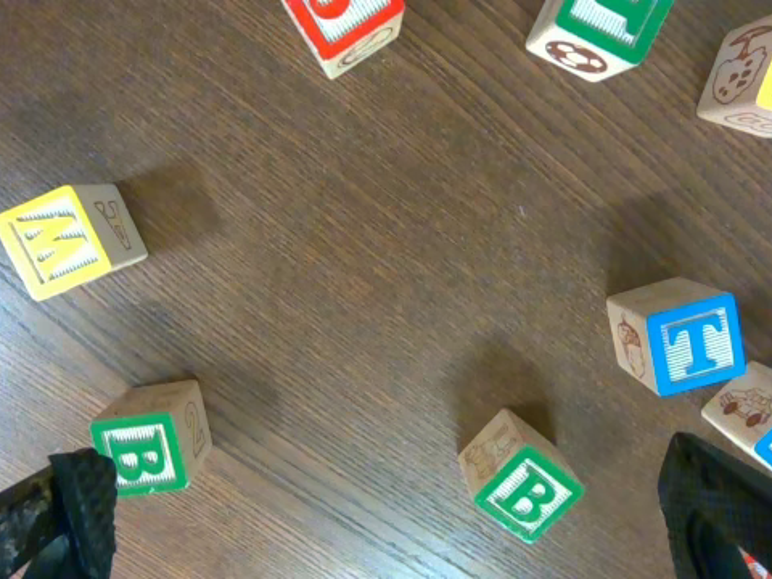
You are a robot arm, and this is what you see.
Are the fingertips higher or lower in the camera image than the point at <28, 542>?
In the camera image, the fingertips appear higher than the point at <28, 542>.
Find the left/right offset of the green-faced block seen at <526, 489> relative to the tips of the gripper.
5.6 cm to the right, approximately.
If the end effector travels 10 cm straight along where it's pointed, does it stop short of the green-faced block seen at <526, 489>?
no
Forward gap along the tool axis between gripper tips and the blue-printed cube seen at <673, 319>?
Close to 8.2 cm.
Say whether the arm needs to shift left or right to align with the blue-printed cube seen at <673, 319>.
My answer: right.
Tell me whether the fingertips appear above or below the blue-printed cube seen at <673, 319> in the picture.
In the picture, the fingertips are below the blue-printed cube seen at <673, 319>.
